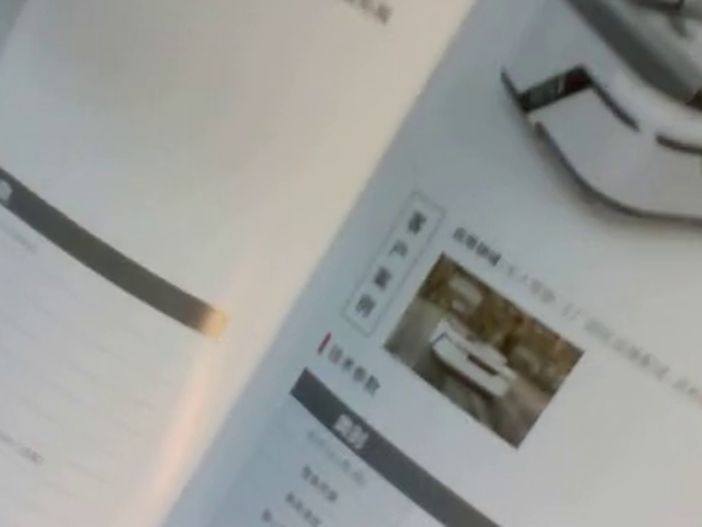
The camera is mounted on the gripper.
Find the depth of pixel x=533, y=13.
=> About 25.2 cm.
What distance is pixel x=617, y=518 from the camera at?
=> About 25.2 cm.
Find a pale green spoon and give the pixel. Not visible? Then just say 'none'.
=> none
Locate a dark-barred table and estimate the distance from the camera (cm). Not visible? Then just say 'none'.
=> x=21, y=192, 28.6 cm
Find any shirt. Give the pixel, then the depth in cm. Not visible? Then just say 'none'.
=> none
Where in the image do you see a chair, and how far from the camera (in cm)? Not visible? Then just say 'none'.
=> none
